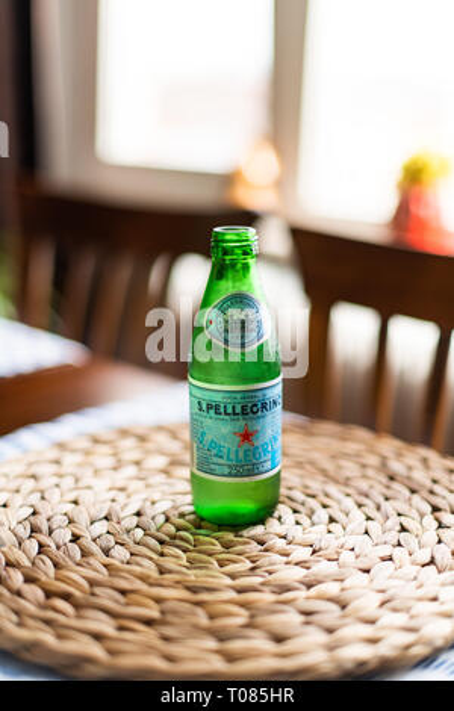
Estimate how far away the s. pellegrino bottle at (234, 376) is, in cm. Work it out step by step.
Opposite edges: (236, 226), (234, 526)
Real size ≈ 24.4 cm
Size in the image = √((236 − 234)² + (526 − 226)²) = 300 px
Focal length ≈ 820 px
Distance = focal length × real size / size in the image = 820 × 24.4 / 300 = 66.7 cm
